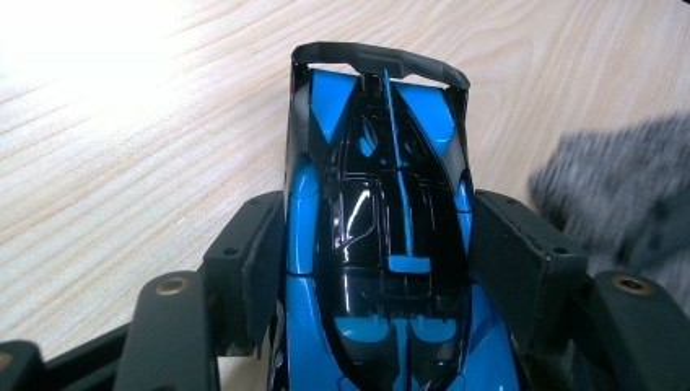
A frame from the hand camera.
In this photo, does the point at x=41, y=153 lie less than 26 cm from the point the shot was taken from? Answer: Yes.
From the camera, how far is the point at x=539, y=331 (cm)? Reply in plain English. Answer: The z-distance from the camera to the point at x=539, y=331 is 6.7 cm.
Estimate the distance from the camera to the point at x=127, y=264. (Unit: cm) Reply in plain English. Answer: The point at x=127, y=264 is at a depth of 11.0 cm.
